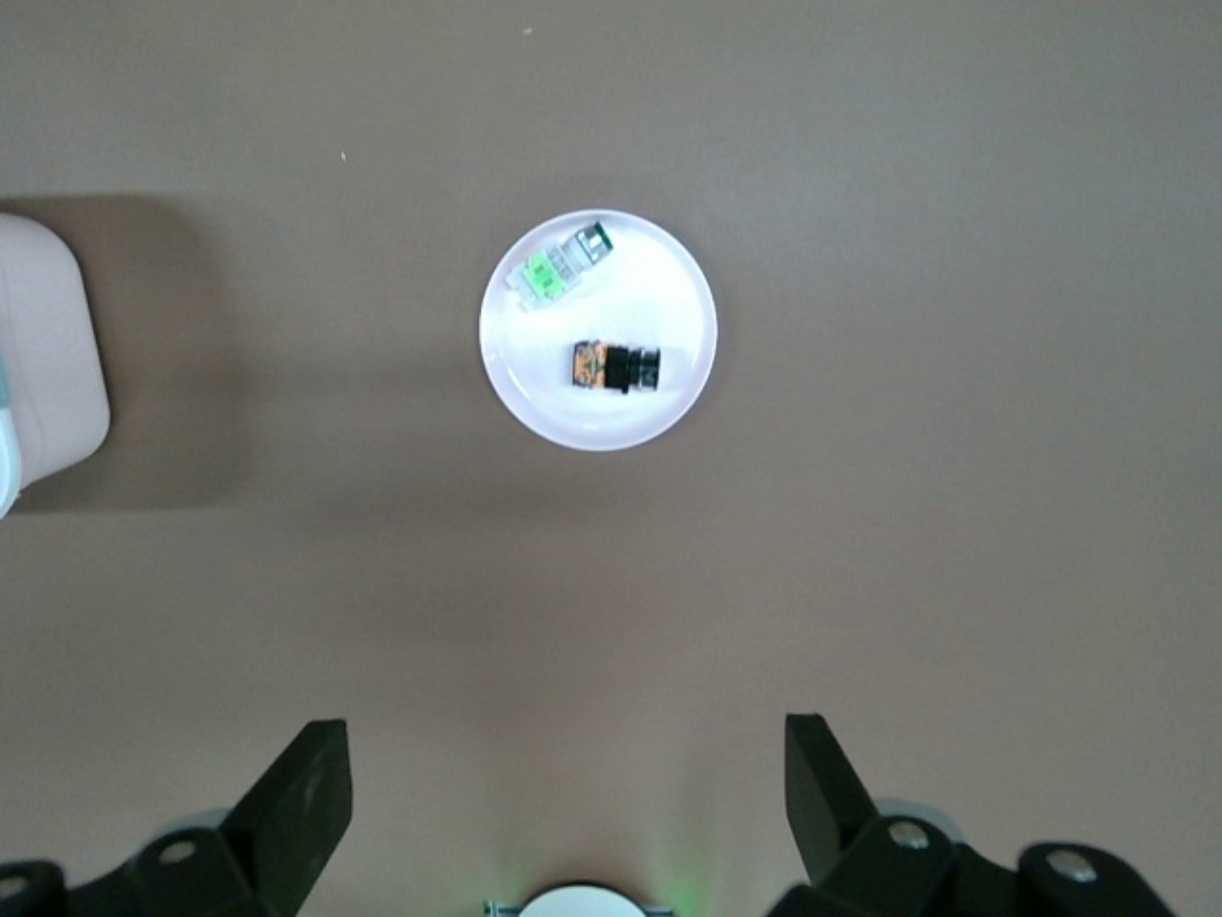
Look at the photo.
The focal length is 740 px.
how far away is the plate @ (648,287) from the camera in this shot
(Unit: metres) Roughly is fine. It's roughly 0.58 metres from the lens.
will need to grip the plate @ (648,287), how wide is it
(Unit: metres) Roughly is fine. About 0.19 metres across.
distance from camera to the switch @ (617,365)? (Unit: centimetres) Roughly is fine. I'd estimate 57 centimetres.
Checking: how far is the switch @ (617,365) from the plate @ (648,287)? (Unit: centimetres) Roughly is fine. I'd say 7 centimetres.
